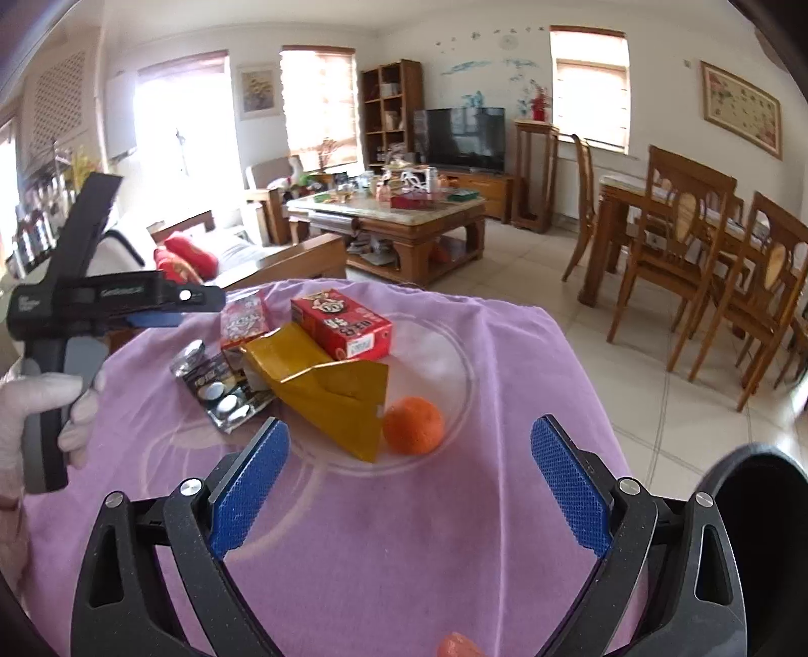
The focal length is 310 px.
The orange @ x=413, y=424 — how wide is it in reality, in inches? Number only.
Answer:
1.5
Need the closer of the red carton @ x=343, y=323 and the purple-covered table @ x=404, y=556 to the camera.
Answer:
purple-covered table
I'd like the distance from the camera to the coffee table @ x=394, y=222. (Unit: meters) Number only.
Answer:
1.609
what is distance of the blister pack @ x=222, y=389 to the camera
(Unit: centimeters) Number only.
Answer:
23.4
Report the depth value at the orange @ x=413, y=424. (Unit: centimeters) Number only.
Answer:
17.8
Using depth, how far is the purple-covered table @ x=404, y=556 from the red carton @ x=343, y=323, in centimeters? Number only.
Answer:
17.3
